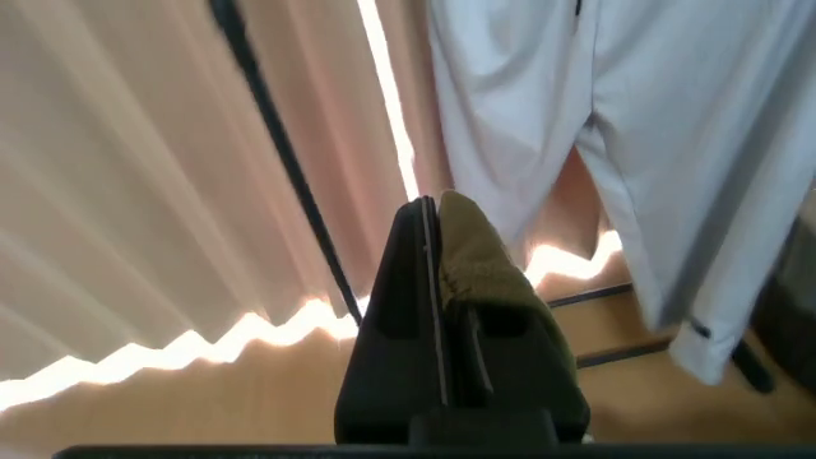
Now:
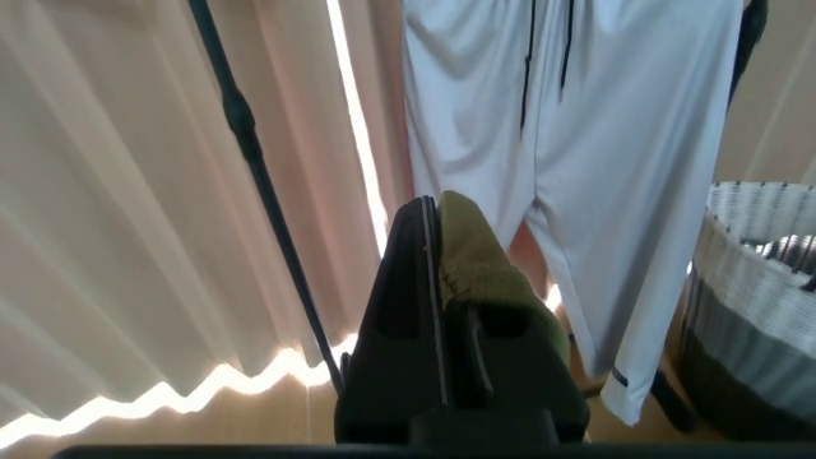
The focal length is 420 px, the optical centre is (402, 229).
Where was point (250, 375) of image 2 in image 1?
[278, 325]
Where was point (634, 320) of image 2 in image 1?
[717, 260]
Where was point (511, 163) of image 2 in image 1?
[562, 68]
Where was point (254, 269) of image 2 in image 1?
[274, 215]
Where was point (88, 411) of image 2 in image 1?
[122, 355]
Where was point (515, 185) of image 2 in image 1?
[566, 97]
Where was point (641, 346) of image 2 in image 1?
[726, 292]
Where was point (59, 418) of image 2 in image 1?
[96, 361]
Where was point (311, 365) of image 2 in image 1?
[339, 316]
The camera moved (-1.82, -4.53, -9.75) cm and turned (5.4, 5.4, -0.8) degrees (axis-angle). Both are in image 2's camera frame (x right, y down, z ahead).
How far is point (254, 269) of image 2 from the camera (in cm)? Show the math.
In image 1: (274, 215)
Lens distortion: small
Without the rotation = (274, 215) rotated by (-5.4, -5.4, 0.8) degrees = (229, 253)
Shift in x = 229 - 254 = -25 px
Pixels from centre = 229 - 402 = -173 px
Depth = (focal length * move right - pixels from centre * move ahead) / shift = (420 * (-1.82) - (-173) * (-9.75)) / (-25) = (-764.4 - 1686.75) / (-25) = -2451.15 / (-25) = 98.0 cm
